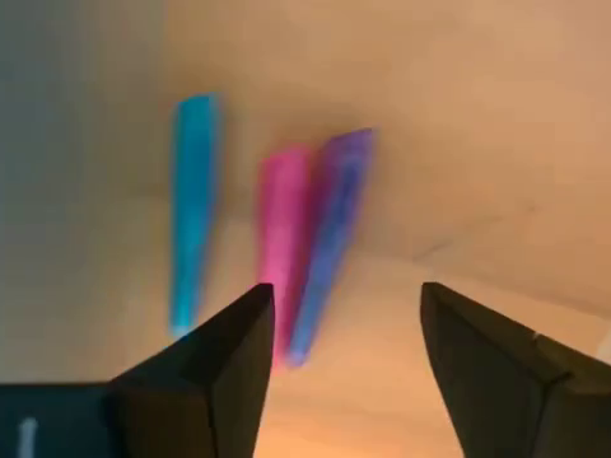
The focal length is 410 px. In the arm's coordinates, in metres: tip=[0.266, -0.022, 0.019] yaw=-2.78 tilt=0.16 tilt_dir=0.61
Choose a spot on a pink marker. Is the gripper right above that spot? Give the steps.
Pink marker: pixel (287, 167)
Going straight down, the gripper lands at: (359, 254)
Offset right in the image ≈ -0.023 m
Offset up in the image ≈ 0.031 m
Image right, in the arm's axes = (cos(yaw), sin(yaw)) = (cos(-2.78), sin(-2.78)) = (-0.935, -0.354)
Image up, in the arm's axes = (-sin(yaw), cos(yaw)) = (0.354, -0.935)
Move = offset right × image right + offset up × image up = -0.023 × (-0.935, -0.354) + 0.031 × (0.354, -0.935) = (0.032, -0.021) m
New position = tip + move = (0.266, -0.022) + (0.032, -0.021) = (0.298, -0.043) m
Distance to move = √(0.032² + (-0.021)²) = 0.038 m
Lined up (within 0.02 m)? 0.038 ≥ 0.02, so no
